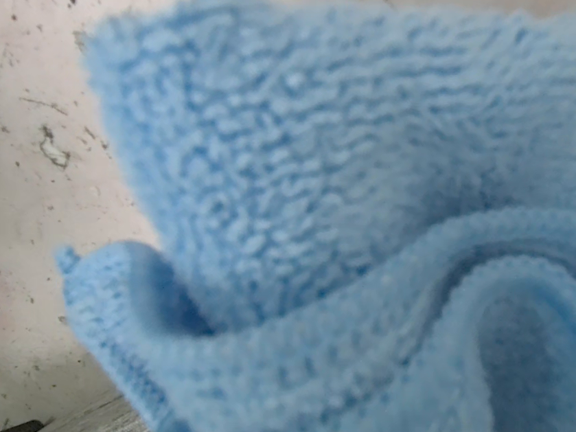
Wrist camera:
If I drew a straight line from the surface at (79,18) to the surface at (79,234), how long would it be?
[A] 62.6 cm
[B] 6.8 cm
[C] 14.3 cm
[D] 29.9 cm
B
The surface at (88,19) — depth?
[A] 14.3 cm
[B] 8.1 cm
A
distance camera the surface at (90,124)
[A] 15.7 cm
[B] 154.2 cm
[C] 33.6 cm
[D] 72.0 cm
A
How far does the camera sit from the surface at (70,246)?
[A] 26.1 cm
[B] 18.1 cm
B
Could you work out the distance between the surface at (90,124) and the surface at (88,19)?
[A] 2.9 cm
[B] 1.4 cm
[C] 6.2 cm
A
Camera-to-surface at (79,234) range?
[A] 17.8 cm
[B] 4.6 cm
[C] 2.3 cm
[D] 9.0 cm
A
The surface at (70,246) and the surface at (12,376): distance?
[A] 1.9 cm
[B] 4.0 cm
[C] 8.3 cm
C
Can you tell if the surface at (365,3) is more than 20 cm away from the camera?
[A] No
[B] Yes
A
